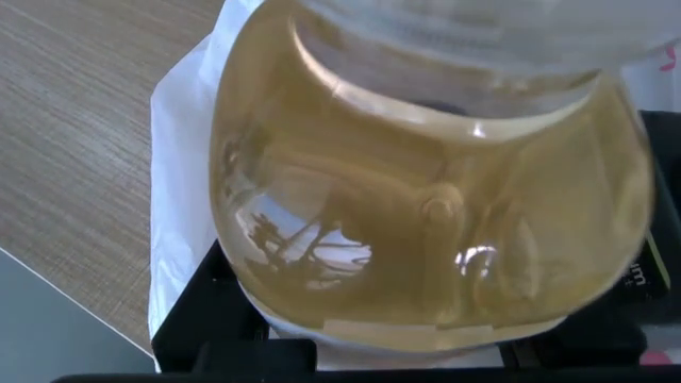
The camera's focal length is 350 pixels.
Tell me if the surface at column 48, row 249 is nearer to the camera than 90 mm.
no
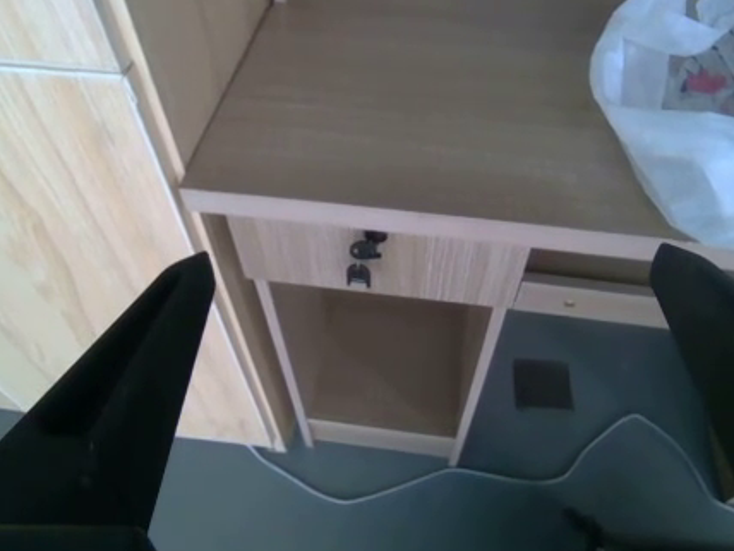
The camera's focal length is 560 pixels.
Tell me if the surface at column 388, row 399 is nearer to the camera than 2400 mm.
yes
